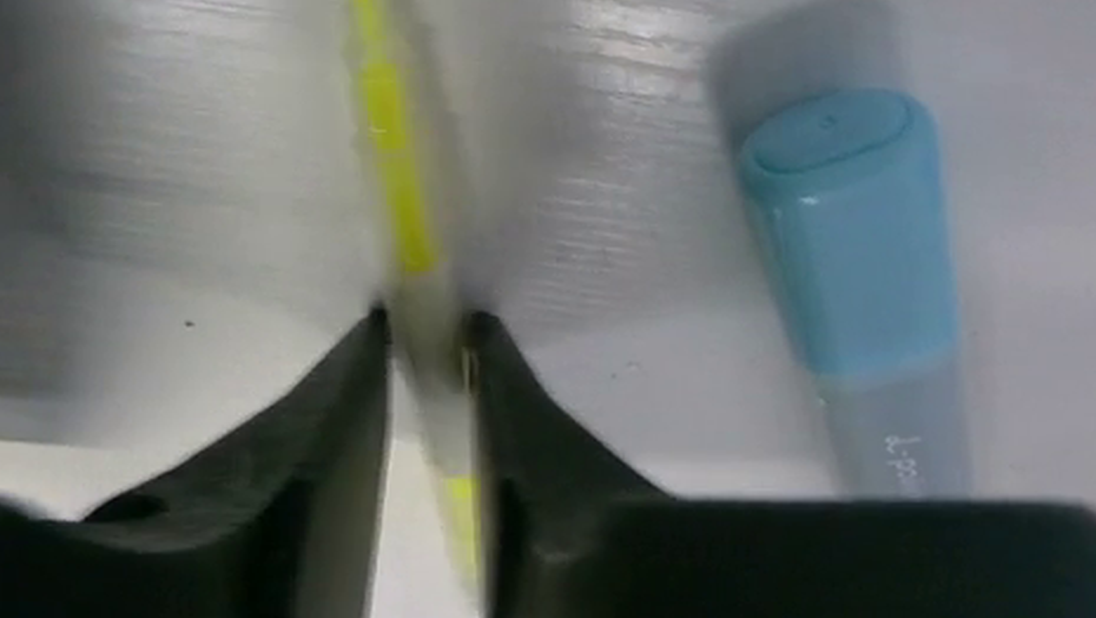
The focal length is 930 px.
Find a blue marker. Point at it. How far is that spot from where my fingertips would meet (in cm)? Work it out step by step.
Where the fingertips would meet: pixel (427, 336), depth ≈ 14.9 cm
Blue marker: pixel (837, 171), depth ≈ 11.3 cm
Forward = object depth - fingertip depth = 11.3 - 14.9 = -3.6 cm
Right of the fingertips ≈ 5.1 cm
Down from the fingertips ≈ -2.5 cm
Total distance = √(forward² + right² + down²) = √((-3.6)² + 5.1² + (-2.5)²) = 6.7 cm
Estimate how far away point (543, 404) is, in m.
0.103
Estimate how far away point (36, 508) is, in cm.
18.1
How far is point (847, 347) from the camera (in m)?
0.132
